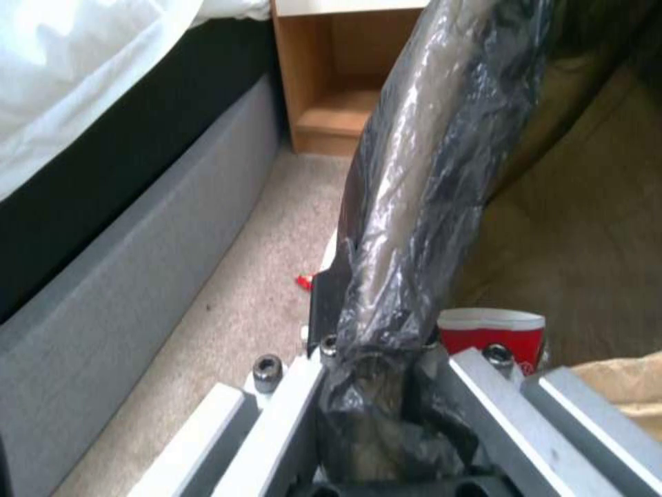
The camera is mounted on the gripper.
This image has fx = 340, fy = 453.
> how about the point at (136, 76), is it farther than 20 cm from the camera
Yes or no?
Yes
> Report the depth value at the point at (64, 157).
Around 44.6 cm
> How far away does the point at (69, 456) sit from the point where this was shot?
Around 51.4 cm
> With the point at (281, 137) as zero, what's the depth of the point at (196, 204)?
Around -37.7 cm
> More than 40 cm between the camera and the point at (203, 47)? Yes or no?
Yes
